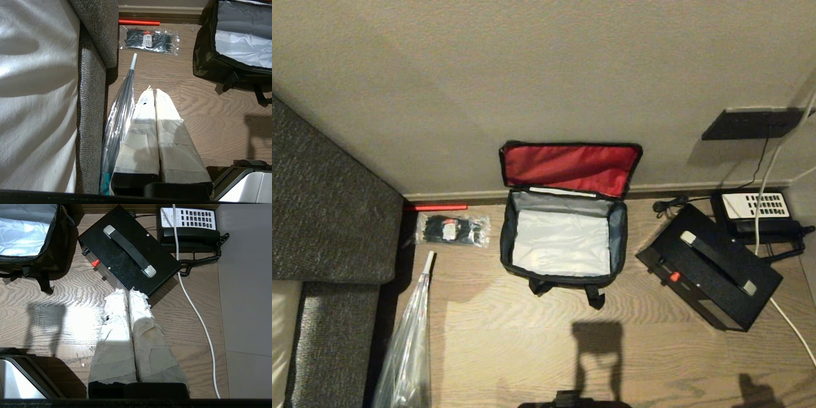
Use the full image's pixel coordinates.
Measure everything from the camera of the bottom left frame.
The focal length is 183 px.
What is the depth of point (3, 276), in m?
0.636
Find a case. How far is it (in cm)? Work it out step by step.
Position in the image: (127, 255)
Edges: (95, 222), (159, 287)
Size in pixels = √((159 - 95)² + (287 - 222)²) = 91 px
Real size ≈ 27.8 cm
Distance = focal length · real size / size in pixels = 183 · 27.8 / 91 = 55.9 cm
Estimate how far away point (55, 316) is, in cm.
65.2
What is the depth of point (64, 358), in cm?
62.5
